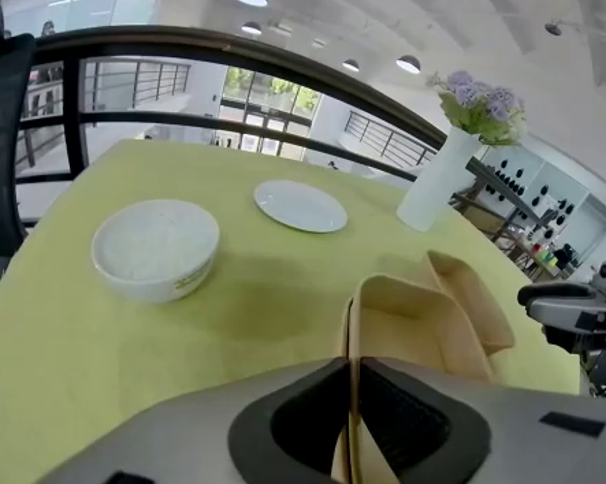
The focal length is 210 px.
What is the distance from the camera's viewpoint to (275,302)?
18.7 cm

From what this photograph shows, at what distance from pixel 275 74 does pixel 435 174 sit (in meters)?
0.487

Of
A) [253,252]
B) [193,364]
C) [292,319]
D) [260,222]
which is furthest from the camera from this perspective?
[260,222]

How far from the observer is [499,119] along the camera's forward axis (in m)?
0.223

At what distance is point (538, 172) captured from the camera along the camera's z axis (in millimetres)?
2681

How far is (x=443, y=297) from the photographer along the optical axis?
0.490 feet

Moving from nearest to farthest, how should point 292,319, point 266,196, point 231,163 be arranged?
point 292,319 < point 266,196 < point 231,163

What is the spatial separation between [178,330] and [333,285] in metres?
0.152

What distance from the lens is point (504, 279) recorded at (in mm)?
377

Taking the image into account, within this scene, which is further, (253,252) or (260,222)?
(260,222)

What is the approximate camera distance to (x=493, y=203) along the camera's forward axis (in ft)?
10.031

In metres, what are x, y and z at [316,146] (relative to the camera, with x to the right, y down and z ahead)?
(0.037, -0.323, 0.674)

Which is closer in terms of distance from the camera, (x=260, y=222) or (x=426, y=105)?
(x=260, y=222)

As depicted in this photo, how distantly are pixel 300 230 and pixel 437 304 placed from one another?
7.65 inches

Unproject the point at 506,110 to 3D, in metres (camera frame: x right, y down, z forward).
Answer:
(0.339, -0.249, 0.218)

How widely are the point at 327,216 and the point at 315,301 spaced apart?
0.541ft

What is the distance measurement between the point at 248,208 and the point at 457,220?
0.748 m

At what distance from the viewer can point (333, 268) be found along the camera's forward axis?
24.4cm

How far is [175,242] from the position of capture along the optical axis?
0.157m

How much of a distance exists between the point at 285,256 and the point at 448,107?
396 millimetres

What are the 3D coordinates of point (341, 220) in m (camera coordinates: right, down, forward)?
(0.061, -0.035, 0.329)

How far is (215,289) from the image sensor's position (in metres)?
0.182

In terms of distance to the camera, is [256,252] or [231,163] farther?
[231,163]
